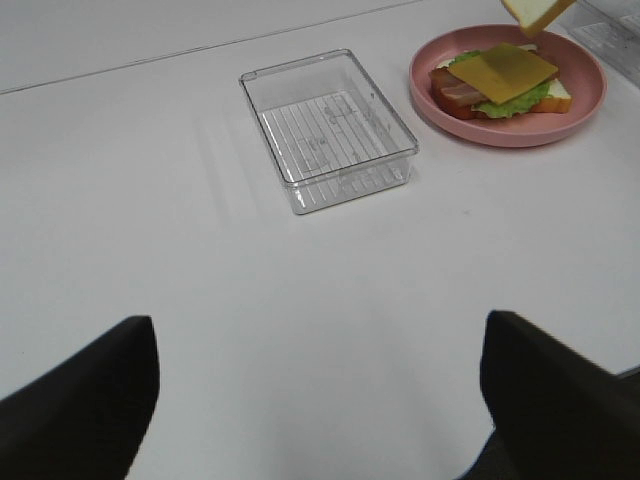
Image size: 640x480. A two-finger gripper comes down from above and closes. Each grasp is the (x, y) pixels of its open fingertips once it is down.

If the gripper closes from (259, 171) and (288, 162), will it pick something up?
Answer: Yes

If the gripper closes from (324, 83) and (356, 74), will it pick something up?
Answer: No

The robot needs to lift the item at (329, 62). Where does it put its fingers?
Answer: [[361, 129], [416, 131]]

